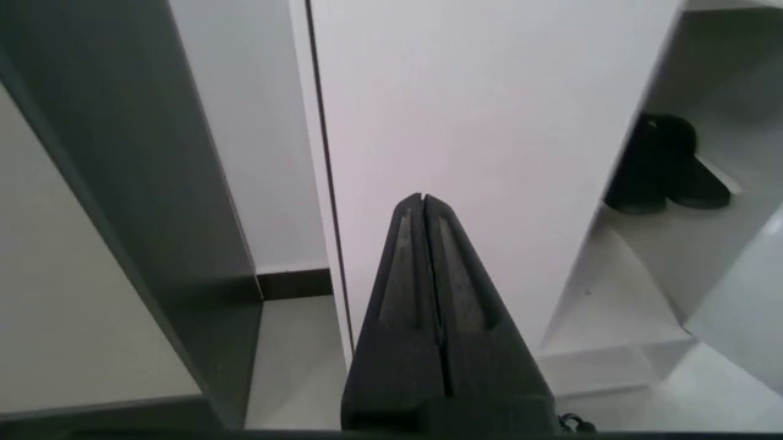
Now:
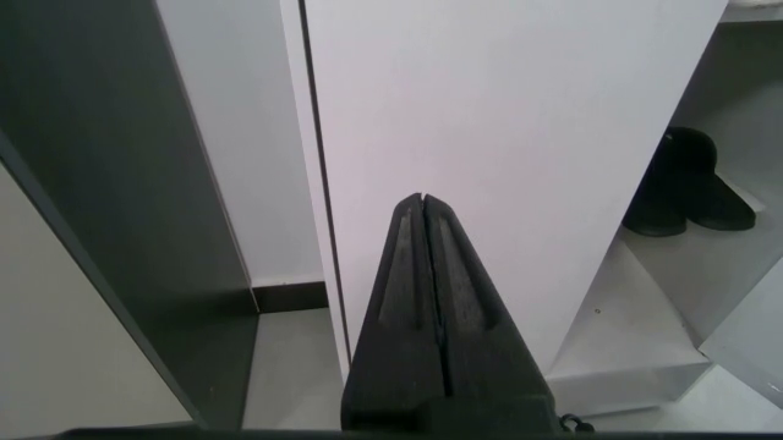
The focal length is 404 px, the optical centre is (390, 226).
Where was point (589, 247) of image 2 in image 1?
[572, 223]
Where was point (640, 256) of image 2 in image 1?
[625, 236]
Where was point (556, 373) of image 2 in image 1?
[546, 351]
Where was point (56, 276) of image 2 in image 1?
[80, 252]
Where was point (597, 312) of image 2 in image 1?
[588, 294]
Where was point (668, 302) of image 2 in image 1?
[655, 283]
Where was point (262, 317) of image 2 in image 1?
[266, 303]
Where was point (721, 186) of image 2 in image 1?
[700, 169]
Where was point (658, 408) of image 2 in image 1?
[647, 387]
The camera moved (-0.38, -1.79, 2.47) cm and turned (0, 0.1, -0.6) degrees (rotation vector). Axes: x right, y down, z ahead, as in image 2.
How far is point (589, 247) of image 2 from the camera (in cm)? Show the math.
Same point in image 1: (572, 223)
Lens distortion: small
With the camera's turn undone = (572, 223) rotated by (0, -0.1, 0.6) degrees = (571, 225)
Parallax in y = 225 - 247 = -22 px
Pixels from centre = 225 - 226 = -1 px
Depth = (focal length * move down - pixels from centre * move ahead) / parallax = (404 * (-1.79) - (-1) * 2.47) / (-22) = (-723.16 - (-2.47)) / (-22) = -720.69 / (-22) = 32.8 cm
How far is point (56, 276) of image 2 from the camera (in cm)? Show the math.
Same point in image 1: (80, 252)
Lens distortion: small
With the camera's turn undone = (80, 252) rotated by (0, -0.1, 0.6) degrees = (79, 249)
Parallax in y = 249 - 276 = -27 px
Pixels from centre = 249 - 226 = 23 px
Depth = (focal length * move down - pixels from centre * move ahead) / parallax = (404 * (-1.79) - 23 * 2.47) / (-27) = (-723.16 - 56.81) / (-27) = -779.97 / (-27) = 28.9 cm
